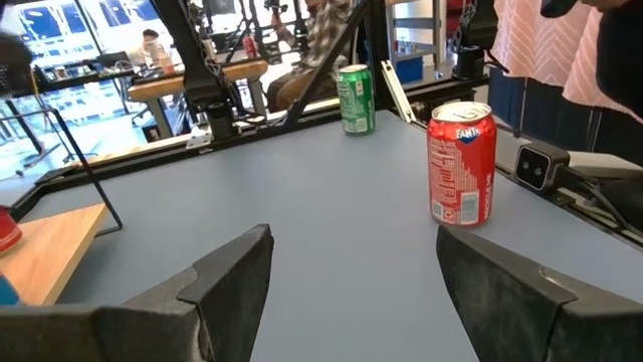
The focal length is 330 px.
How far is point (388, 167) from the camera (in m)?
0.518
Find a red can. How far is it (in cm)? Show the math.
Location: (462, 160)
Endpoints: (427, 164), (495, 164)
Apparent size = 495 − 427 = 68 px
Physical size ≈ 6.7 cm
Depth = focal length × physical size ÷ apparent size = 330 × 6.7 ÷ 68 = 32.5 cm
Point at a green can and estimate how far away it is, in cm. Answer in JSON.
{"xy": [354, 99], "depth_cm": 59.8}
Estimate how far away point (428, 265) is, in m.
0.322
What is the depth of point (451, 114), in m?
0.320
